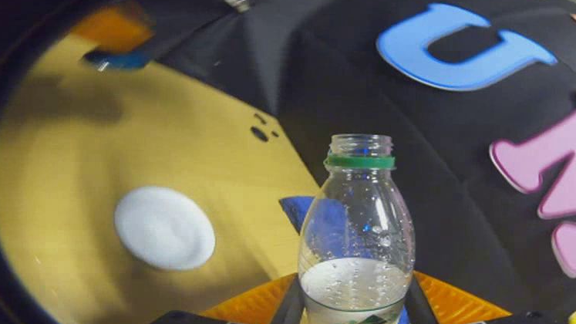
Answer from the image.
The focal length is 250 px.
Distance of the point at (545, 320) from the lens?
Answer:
Its depth is about 0.036 meters.
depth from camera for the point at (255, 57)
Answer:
I'd estimate 0.770 meters.
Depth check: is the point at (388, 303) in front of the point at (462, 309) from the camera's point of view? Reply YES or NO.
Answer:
NO
